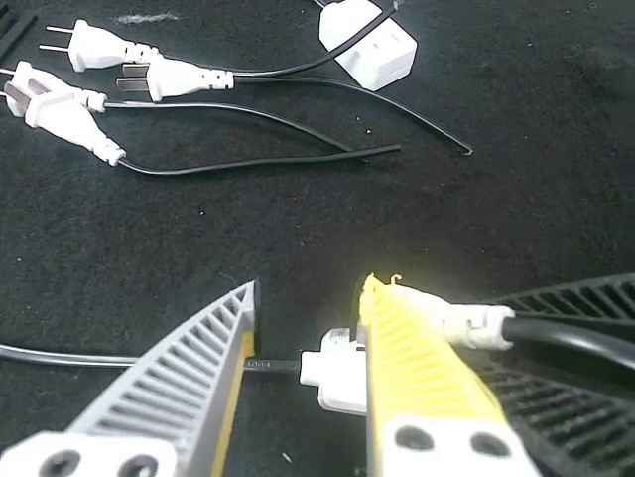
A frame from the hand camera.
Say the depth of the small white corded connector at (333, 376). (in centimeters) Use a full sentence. Along the camera's viewing axis, the small white corded connector at (333, 376) is 15.8cm out.
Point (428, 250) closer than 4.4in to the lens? no
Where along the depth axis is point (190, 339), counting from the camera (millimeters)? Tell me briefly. The camera sees point (190, 339) at a depth of 92mm.
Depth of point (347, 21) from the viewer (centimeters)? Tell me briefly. Point (347, 21) lies at roughly 23.1cm from the camera.
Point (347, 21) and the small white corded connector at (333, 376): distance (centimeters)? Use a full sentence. The vector from point (347, 21) to the small white corded connector at (333, 376) has a length of 17.4cm.
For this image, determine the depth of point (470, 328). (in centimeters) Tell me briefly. The estimated depth of point (470, 328) from the camera is 9.9cm.
